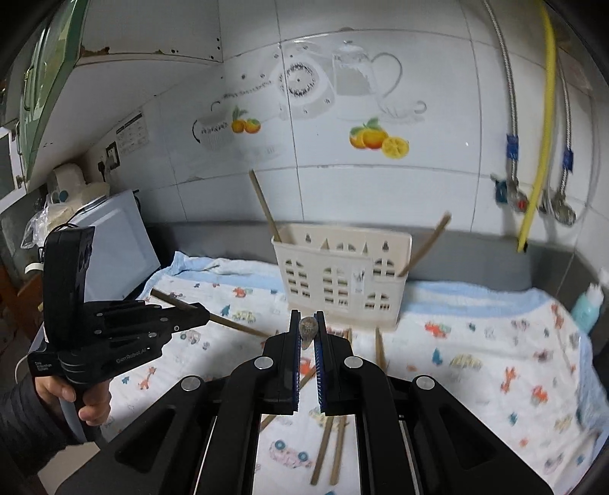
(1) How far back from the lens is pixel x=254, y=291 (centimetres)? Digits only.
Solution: 47
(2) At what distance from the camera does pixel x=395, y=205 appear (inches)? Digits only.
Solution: 15
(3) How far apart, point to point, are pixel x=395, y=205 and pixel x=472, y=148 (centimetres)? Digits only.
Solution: 18
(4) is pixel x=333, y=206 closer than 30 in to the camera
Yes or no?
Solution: yes
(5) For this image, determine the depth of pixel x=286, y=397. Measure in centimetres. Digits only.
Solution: 7
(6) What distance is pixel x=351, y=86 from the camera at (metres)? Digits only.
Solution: 0.30
